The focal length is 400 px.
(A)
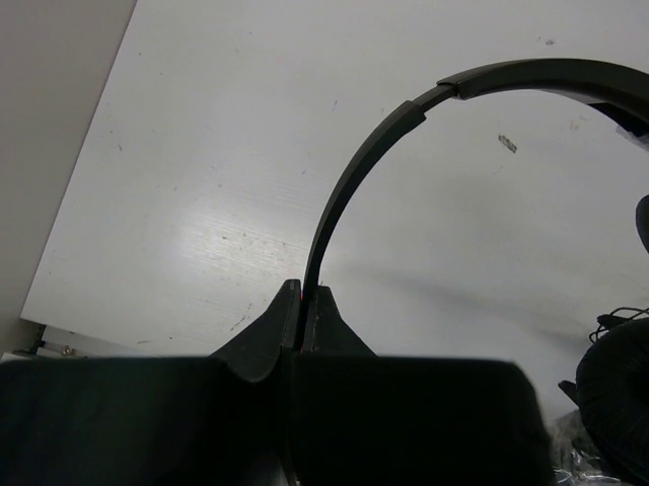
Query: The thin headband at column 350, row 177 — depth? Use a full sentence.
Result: In this image, the depth of the thin headband at column 350, row 177 is roughly 114 mm.
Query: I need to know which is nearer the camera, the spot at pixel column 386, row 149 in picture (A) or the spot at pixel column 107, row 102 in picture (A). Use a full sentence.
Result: Of the spot at pixel column 386, row 149 in picture (A) and the spot at pixel column 107, row 102 in picture (A), the camera is closer to the spot at pixel column 386, row 149 in picture (A).
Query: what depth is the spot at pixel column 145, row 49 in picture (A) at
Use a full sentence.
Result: The spot at pixel column 145, row 49 in picture (A) lies at roughly 533 mm from the camera.
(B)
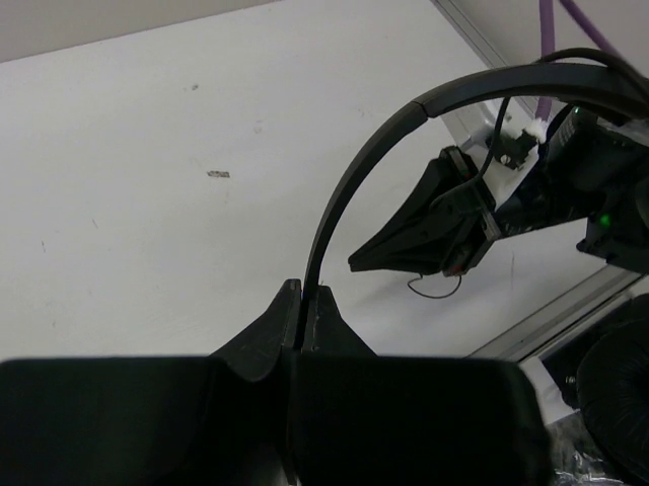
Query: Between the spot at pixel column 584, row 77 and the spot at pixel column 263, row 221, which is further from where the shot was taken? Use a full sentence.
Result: Between the spot at pixel column 263, row 221 and the spot at pixel column 584, row 77, the more distant from the lens is the spot at pixel column 263, row 221.
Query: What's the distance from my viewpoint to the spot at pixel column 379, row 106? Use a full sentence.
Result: As far as I can tell, the spot at pixel column 379, row 106 is 670 mm from the camera.
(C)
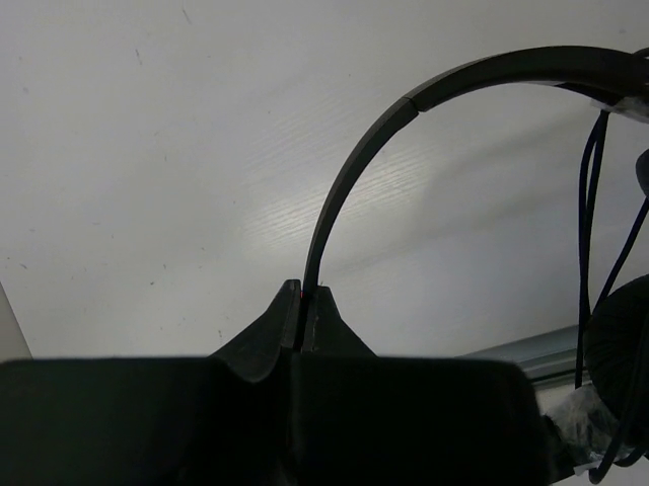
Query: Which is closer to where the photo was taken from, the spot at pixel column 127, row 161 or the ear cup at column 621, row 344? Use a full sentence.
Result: In the comparison between the spot at pixel column 127, row 161 and the ear cup at column 621, row 344, the closer to the camera is the ear cup at column 621, row 344.
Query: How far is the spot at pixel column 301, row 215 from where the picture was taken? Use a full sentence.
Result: The distance from the camera to the spot at pixel column 301, row 215 is 362 mm.
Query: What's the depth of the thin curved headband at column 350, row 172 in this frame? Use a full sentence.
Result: The picture puts the thin curved headband at column 350, row 172 at a depth of 116 mm.
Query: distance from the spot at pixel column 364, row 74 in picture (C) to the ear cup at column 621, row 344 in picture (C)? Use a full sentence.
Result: The real-world distance between the spot at pixel column 364, row 74 in picture (C) and the ear cup at column 621, row 344 in picture (C) is approximately 266 mm.
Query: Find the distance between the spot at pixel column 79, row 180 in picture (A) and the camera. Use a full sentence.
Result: Looking through the camera, the spot at pixel column 79, row 180 in picture (A) is about 505 mm away.
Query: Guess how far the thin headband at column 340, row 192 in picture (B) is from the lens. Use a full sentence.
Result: The distance between the lens and the thin headband at column 340, row 192 in picture (B) is 119 mm.
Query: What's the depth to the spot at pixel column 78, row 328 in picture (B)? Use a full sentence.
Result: The camera sees the spot at pixel column 78, row 328 in picture (B) at a depth of 461 mm.
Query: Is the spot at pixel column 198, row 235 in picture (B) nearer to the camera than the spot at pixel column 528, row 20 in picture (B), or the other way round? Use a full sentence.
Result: Weighing the spot at pixel column 528, row 20 in picture (B) against the spot at pixel column 198, row 235 in picture (B) for camera distance, the nearer is the spot at pixel column 198, row 235 in picture (B).
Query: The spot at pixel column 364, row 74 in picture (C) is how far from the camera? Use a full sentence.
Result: The spot at pixel column 364, row 74 in picture (C) sits 329 mm from the camera.
